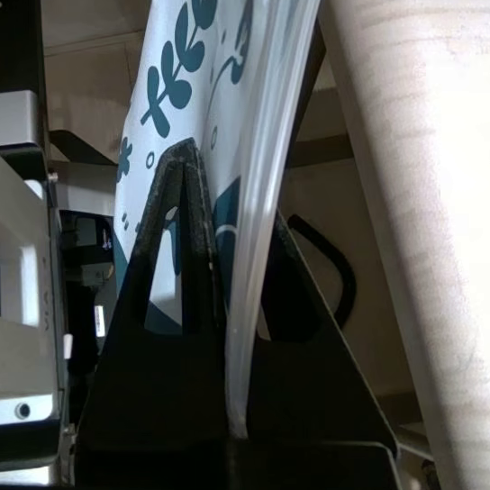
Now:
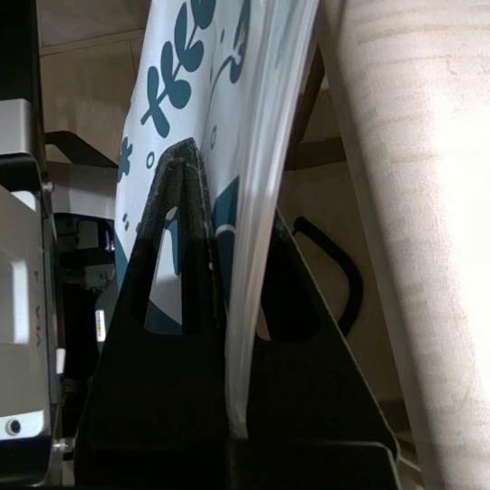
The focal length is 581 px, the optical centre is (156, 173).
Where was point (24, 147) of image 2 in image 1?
[31, 137]
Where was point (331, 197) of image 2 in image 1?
[324, 196]
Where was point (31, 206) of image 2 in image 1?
[39, 195]
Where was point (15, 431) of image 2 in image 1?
[25, 415]
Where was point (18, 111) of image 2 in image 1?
[25, 102]
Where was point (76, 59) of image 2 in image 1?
[71, 62]
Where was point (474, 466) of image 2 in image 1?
[479, 421]
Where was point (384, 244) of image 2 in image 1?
[388, 217]
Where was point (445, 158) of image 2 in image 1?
[446, 133]
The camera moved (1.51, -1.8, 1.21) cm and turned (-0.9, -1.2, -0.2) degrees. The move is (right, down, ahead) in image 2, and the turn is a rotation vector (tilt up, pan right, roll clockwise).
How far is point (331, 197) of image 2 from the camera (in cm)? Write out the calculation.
Same point in image 1: (324, 196)
Lens distortion: small
Without the rotation = (324, 196) rotated by (0.9, 1.2, 0.2) degrees = (337, 188)
Disparity in y = 188 - 197 = -9 px, too small to triangulate
Depth ≈ 108.1 cm
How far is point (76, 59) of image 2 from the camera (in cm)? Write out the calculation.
Same point in image 1: (71, 62)
Lens distortion: small
Without the rotation = (71, 62) rotated by (0.9, 1.2, 0.2) degrees = (84, 53)
Disparity in x = 84 - 76 = 8 px, too small to triangulate
Depth ≈ 128.3 cm
